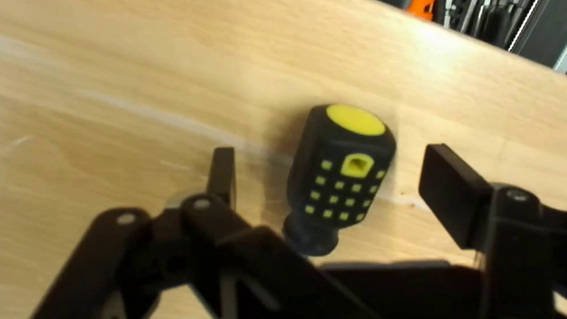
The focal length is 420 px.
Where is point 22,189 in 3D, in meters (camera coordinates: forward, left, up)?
(0.171, 0.109, -0.012)

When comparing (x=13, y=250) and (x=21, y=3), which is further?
(x=13, y=250)

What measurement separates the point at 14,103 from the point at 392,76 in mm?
147

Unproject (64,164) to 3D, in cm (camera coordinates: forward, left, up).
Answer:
(16.9, 9.0, -0.2)

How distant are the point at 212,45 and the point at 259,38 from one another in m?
0.018

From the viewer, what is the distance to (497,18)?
0.287 meters

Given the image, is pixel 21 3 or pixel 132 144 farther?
pixel 132 144

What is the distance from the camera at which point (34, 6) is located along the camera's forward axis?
143 mm

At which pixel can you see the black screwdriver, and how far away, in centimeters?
(338, 194), 15.6 centimeters

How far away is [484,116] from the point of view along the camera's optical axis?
18.0 cm

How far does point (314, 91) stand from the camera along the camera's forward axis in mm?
168

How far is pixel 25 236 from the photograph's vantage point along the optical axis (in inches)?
7.11

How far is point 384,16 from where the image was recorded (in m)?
0.158

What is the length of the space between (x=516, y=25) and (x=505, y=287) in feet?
0.868

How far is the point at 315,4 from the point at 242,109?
0.160 ft

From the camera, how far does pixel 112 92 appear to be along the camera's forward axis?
6.26 inches

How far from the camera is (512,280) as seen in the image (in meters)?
0.084
